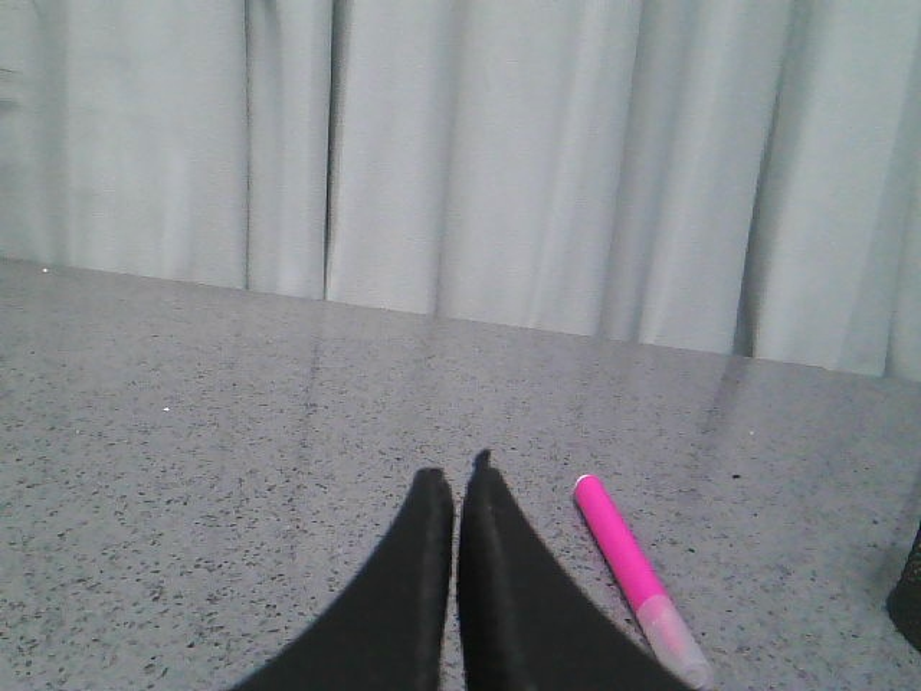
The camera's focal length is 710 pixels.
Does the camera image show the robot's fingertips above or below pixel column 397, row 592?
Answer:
The robot's fingertips appear above pixel column 397, row 592 in the camera image.
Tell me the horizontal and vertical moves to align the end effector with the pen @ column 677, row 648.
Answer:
About 80 millimeters right and 131 millimeters down.
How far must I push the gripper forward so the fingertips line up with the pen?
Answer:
The pen is 102 millimeters ahead.
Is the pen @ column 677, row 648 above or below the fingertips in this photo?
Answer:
In the photo, the pen @ column 677, row 648 is below the fingertips.
